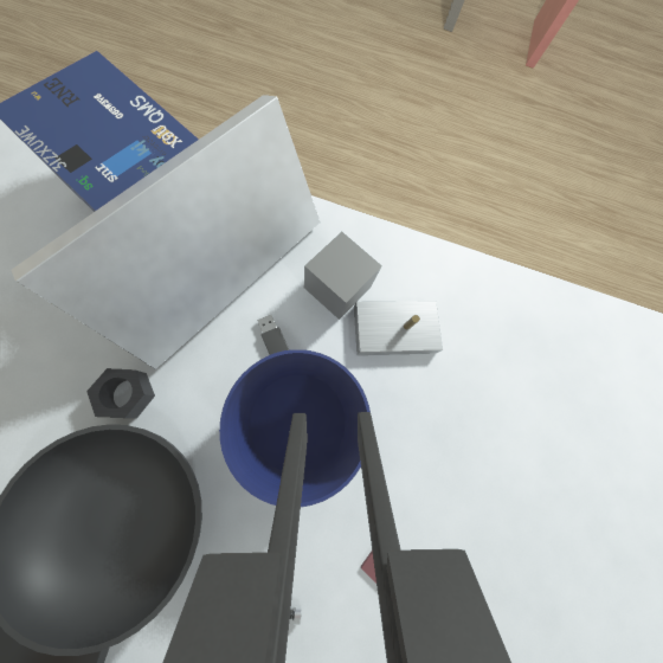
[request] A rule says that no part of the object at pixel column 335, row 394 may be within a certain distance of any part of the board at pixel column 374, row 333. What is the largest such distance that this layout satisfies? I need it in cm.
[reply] 3 cm.
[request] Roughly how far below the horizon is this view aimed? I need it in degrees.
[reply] 74°.
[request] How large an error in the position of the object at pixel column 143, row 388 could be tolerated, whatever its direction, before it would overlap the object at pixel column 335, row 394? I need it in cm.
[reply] 7 cm.
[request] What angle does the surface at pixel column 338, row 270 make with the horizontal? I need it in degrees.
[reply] 0°.
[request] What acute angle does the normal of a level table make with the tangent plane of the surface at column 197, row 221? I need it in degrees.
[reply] 27°.
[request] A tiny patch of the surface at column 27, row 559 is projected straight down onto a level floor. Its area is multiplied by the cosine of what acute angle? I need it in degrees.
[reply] 52°.
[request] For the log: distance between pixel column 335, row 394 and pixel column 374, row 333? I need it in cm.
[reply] 6 cm.
